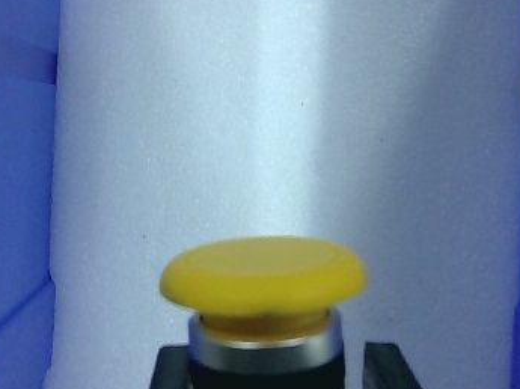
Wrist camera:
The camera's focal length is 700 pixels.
Work out how long the yellow cap is. No need to be exact.

Approximately 4 centimeters

I want to know how far the yellow cap is from the camera. No need to be exact.

Approximately 13 centimeters

